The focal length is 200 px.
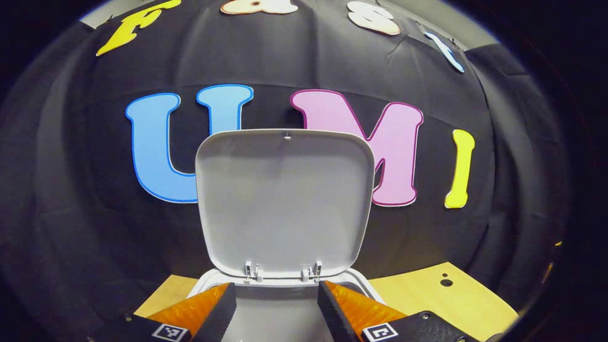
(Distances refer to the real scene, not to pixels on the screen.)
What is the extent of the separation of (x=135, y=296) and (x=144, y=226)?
45.1 cm

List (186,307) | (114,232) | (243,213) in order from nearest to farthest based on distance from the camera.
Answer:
(186,307)
(243,213)
(114,232)

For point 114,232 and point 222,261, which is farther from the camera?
point 114,232

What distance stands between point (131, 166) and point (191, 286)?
1.488ft

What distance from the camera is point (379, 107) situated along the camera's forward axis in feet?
1.500

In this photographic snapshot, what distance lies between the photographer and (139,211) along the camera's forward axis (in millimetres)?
394

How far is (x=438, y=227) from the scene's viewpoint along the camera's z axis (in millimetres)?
534

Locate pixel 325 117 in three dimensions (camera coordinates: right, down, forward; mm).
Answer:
(52, -142, 441)

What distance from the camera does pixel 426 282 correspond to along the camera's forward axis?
1.621ft

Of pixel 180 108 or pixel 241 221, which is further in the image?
pixel 180 108

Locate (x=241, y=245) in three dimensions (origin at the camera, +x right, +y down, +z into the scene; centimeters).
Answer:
(-7.2, 9.9, 20.8)

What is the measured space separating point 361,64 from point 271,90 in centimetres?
26.3

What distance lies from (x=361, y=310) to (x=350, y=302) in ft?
0.039

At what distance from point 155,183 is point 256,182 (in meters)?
0.365

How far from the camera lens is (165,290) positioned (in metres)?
0.389

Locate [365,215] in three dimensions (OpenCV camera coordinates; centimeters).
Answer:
(7.6, 5.9, 22.5)

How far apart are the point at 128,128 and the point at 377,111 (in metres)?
0.647

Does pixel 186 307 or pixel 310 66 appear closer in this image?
pixel 186 307

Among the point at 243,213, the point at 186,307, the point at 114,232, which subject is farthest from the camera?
the point at 114,232

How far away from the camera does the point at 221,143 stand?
0.596 feet

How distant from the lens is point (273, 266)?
0.219 metres

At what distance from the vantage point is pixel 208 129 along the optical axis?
0.401m

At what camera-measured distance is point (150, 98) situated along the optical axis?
356 millimetres
